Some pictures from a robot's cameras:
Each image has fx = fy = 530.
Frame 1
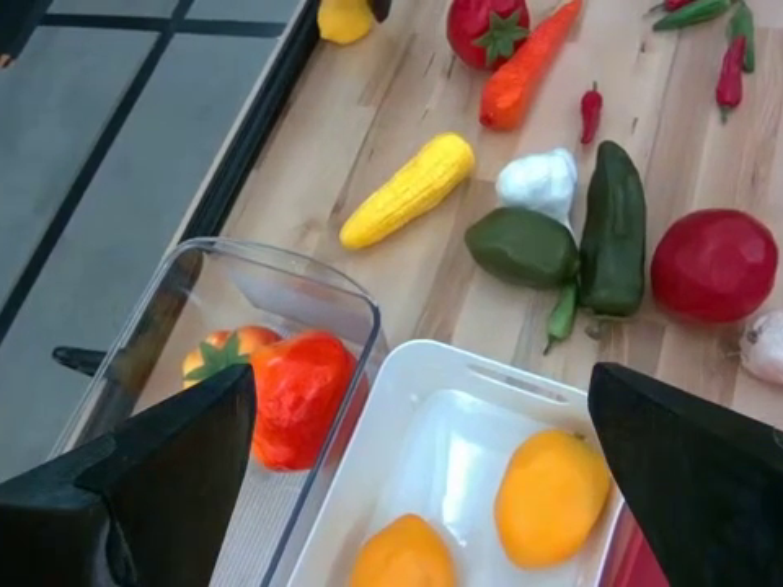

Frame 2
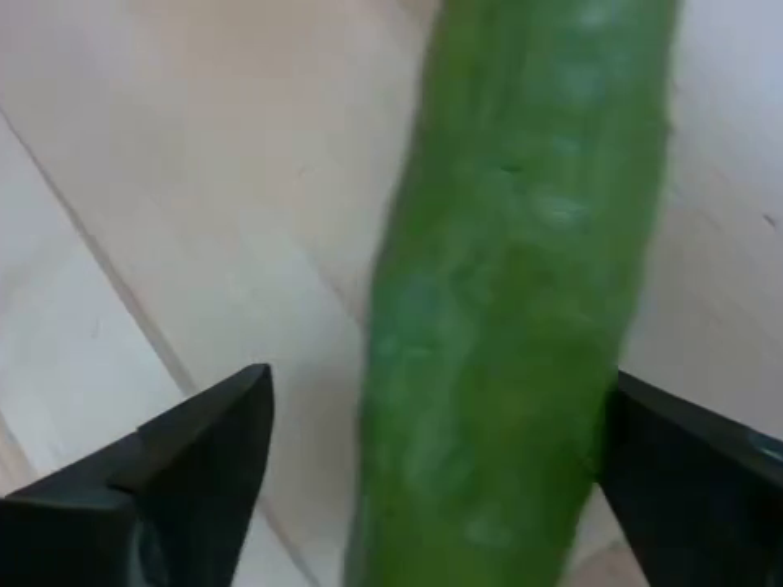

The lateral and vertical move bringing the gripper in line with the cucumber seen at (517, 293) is 1 inch right and 1 inch up.
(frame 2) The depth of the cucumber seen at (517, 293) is 3 inches.
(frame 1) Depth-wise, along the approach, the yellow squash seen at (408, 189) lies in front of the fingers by 12 inches.
